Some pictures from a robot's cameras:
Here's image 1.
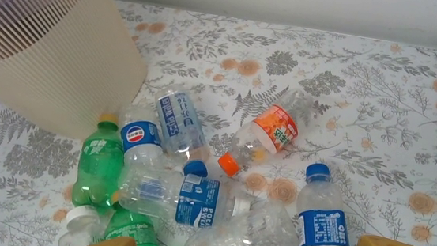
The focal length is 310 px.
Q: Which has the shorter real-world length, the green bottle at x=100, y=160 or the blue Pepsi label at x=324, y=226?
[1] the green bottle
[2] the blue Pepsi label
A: [2] the blue Pepsi label
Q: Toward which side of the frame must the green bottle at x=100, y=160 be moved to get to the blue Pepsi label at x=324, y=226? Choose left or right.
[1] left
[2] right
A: [2] right
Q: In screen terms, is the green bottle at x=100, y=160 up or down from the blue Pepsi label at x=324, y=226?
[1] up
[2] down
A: [1] up
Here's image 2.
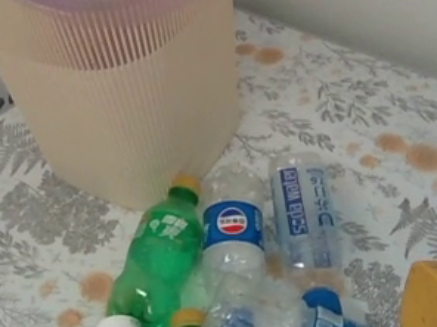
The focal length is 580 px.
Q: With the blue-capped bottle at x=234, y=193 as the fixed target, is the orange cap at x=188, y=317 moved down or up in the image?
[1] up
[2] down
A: [1] up
